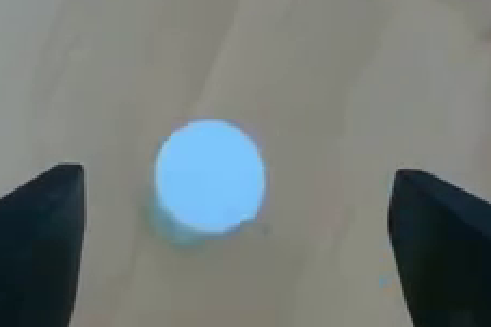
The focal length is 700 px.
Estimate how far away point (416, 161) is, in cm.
23.6
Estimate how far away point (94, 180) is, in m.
0.221
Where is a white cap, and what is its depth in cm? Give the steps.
Pixel: (210, 172)
Edges: (209, 120), (209, 237)
Apparent size = 237 − 120 = 117 px
True size ≈ 2.7 cm
Distance = focal length × true size ÷ apparent size = 700 × 2.7 ÷ 117 = 16.2 cm
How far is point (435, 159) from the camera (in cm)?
23.7
